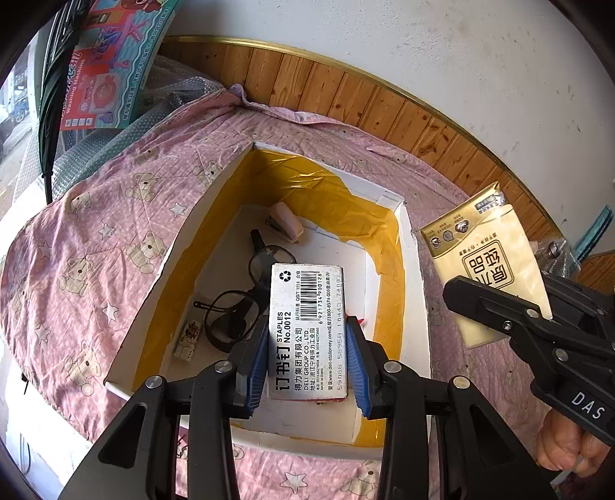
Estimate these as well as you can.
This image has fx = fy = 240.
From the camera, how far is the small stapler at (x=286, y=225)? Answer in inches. ~12.5 in.
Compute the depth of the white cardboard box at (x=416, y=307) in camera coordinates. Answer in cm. ~19.4 cm.
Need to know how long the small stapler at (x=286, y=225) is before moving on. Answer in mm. ~57 mm.
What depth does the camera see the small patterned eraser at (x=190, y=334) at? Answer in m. ~0.213 m.
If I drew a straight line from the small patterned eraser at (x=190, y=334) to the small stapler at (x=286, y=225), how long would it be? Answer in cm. ~18.5 cm.
